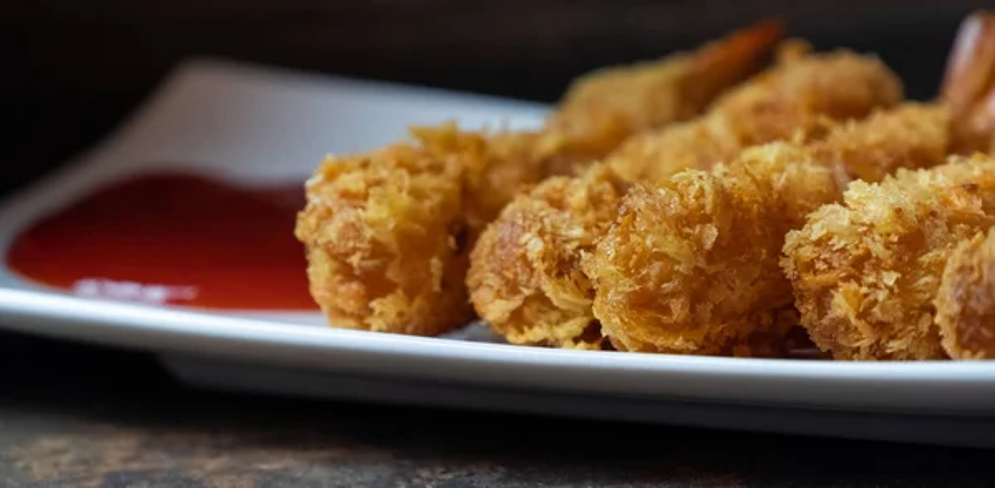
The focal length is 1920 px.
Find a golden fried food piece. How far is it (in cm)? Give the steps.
Pixel: (735, 234)
Opposite edges: (602, 324), (941, 108)
Span in the image = sqrt((941 - 602)^2 + (324 - 108)^2) = 402 px
True span: about 6.5 cm
Distance from the camera = focal length * true span / span in the image = 1920 * 6.5 / 402 = 31.0 cm
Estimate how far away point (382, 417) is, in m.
0.352
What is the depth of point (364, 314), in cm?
33.6
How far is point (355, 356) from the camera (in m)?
0.319
